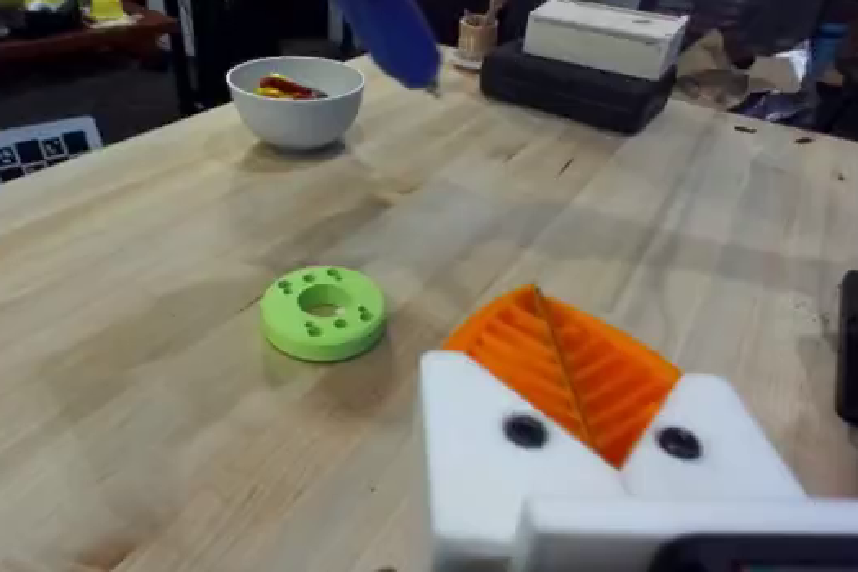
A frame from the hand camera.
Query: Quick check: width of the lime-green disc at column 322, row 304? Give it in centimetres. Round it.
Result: Around 8cm, I'd say.
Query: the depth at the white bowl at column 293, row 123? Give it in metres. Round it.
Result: About 0.61m.
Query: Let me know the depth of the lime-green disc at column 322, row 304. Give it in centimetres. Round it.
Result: 44cm.
